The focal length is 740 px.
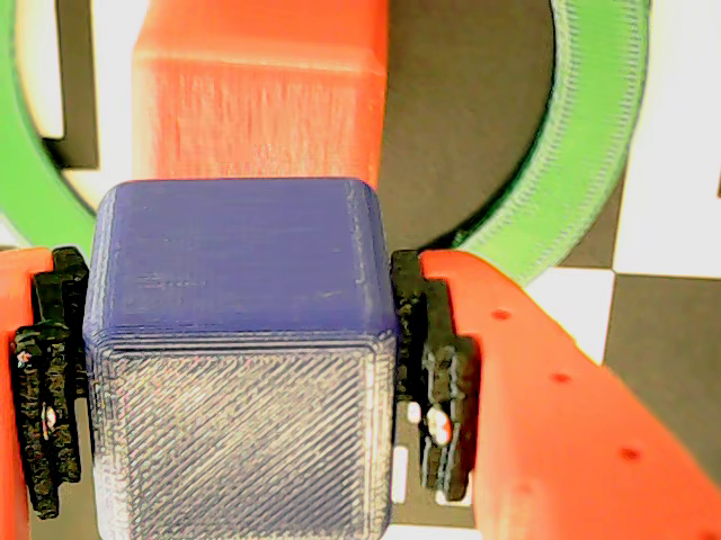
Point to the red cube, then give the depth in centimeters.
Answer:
[260, 90], 8.5 centimeters

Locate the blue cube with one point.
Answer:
(243, 360)

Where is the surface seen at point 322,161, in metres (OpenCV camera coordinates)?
(-0.007, -0.012, 0.088)

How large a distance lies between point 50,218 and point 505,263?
6.5 cm

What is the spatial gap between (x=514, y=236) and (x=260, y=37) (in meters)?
0.04

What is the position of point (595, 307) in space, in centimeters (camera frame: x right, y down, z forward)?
(3.1, 0.6, 10.9)

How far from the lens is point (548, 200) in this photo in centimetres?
10.1

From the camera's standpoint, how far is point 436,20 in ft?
0.31

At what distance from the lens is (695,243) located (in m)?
0.10

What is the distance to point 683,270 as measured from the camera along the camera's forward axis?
106mm

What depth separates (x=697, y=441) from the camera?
0.12 metres

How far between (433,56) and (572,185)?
0.084ft

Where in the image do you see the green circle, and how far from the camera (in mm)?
(586, 146), 98 mm

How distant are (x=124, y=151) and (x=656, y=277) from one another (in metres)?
0.08

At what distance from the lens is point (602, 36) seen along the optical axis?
0.303ft

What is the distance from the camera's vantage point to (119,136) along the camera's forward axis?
0.10 m

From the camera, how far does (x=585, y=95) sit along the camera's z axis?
0.10 metres
